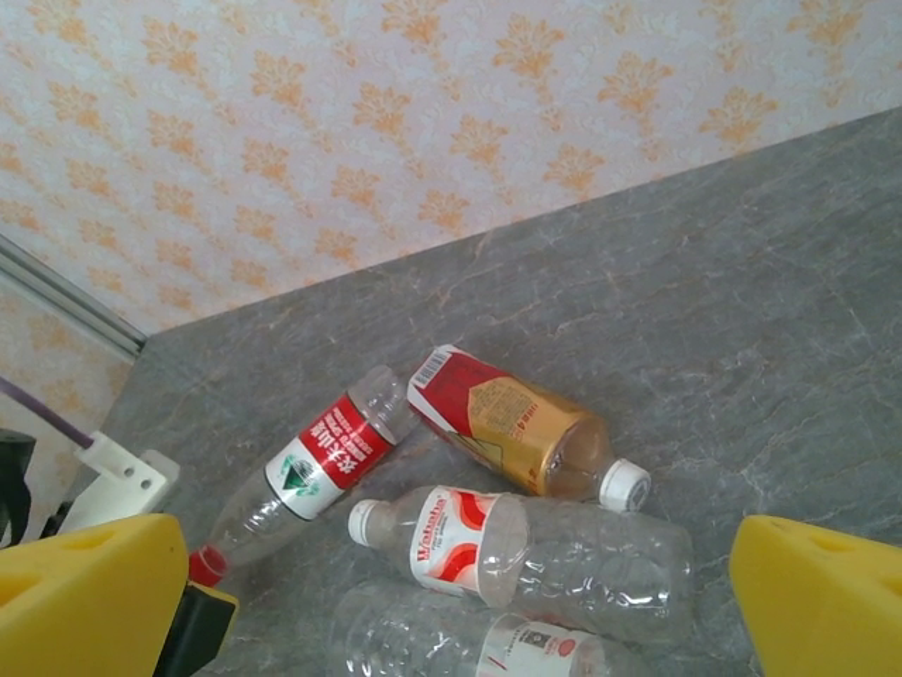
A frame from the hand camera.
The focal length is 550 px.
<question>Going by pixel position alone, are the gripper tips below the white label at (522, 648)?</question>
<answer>No.</answer>
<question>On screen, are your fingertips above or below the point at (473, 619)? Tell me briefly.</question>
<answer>In the camera image, the fingertips are above the point at (473, 619).</answer>
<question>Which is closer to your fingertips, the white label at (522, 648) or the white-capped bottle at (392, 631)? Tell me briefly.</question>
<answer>The white label, it's closer.</answer>
